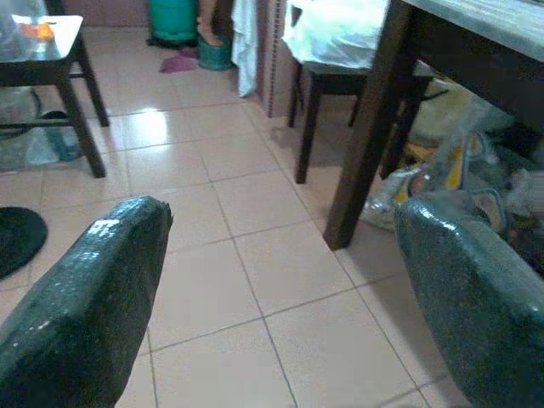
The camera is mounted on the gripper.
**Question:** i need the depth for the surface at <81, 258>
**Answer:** about 6.5 cm

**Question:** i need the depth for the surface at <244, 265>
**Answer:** about 98.8 cm

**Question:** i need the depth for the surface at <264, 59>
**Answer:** about 148.8 cm

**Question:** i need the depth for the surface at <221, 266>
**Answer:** about 98.0 cm

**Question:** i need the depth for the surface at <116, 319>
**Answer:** about 6.7 cm

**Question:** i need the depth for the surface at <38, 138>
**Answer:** about 117.0 cm

